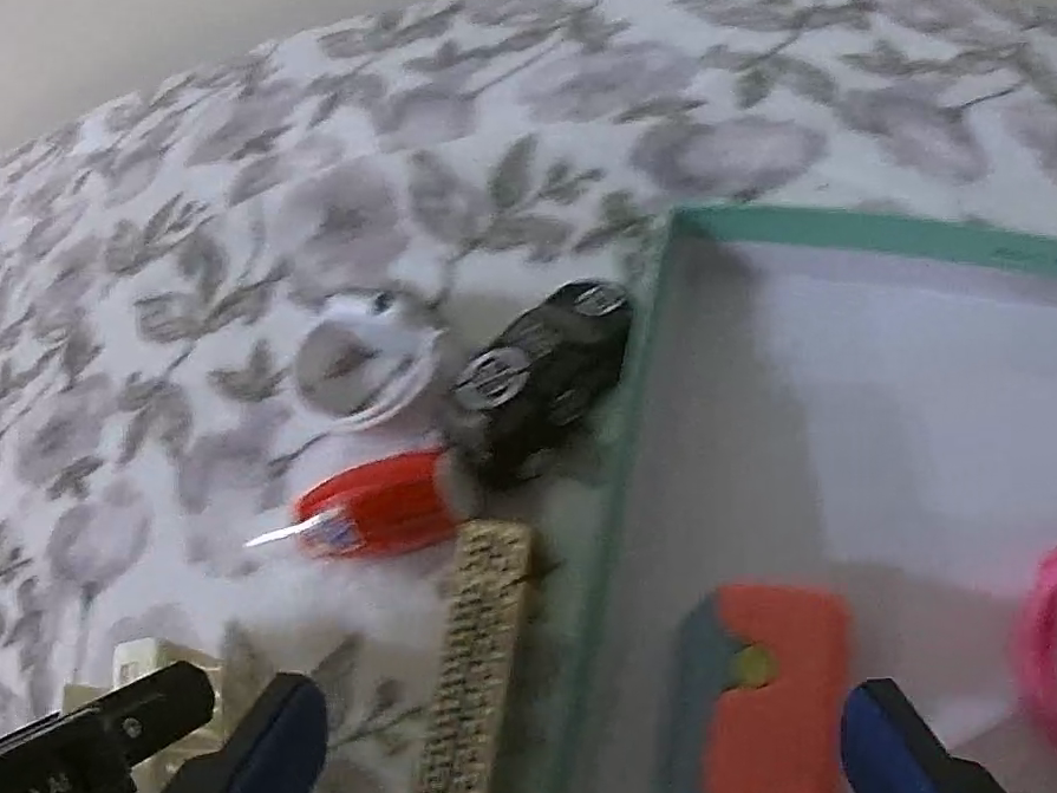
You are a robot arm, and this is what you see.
distance the gold rectangular hair clip at (x=471, y=668) to the teal-rimmed tray at (x=979, y=244) (metres): 0.191
required jaw opening for the red glue bottle (metres): 0.026
distance between the red glue bottle at (x=380, y=517) and the black toy car at (x=547, y=372) (metres): 0.062
the gold rectangular hair clip observed depth (metres): 0.183
